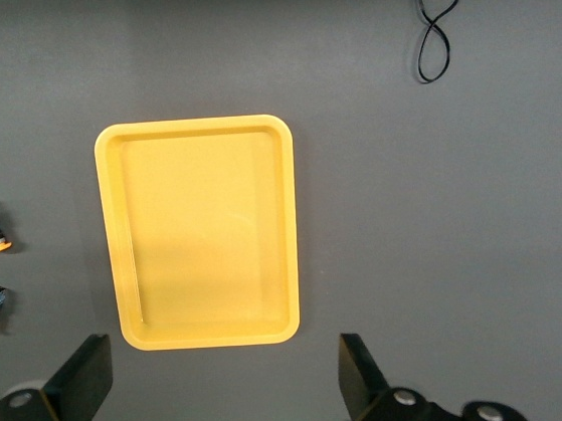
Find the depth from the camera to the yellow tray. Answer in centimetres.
roughly 57.3 centimeters
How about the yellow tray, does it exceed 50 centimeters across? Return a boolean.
false
